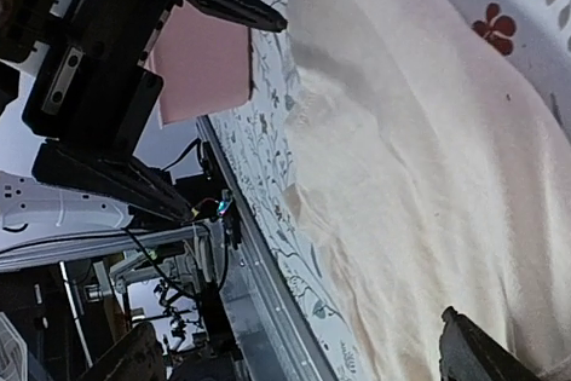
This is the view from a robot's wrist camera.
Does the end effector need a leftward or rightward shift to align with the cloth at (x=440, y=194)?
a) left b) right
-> b) right
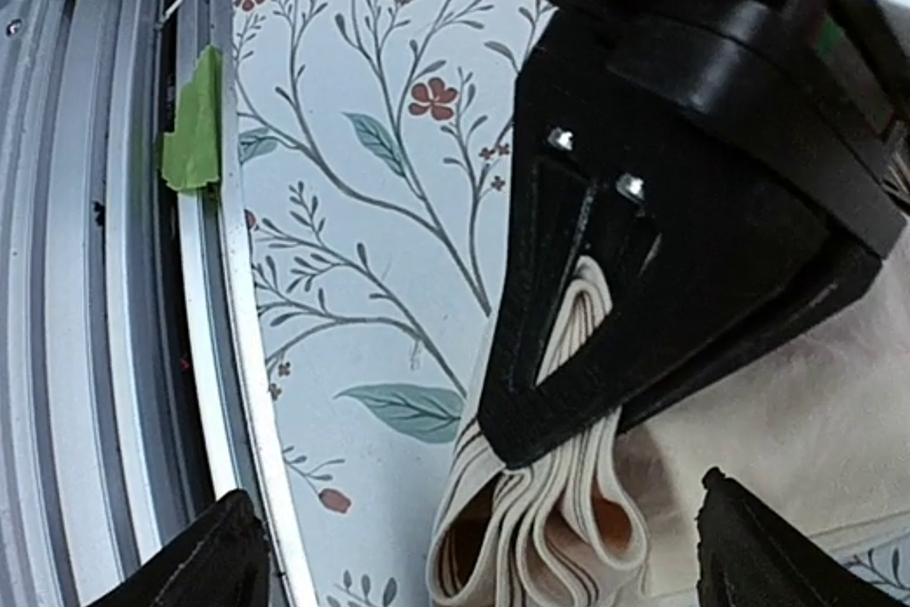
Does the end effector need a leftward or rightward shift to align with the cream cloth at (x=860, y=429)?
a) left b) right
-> b) right
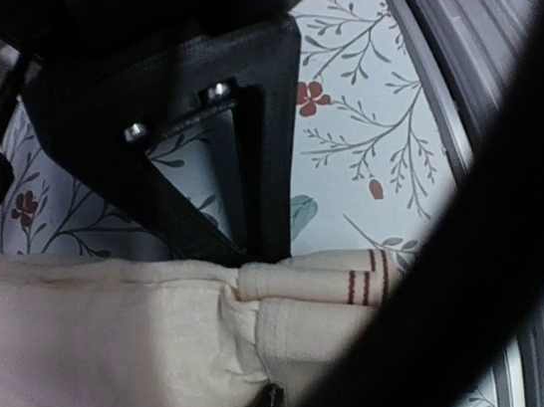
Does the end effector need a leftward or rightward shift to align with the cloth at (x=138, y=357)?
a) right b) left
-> b) left
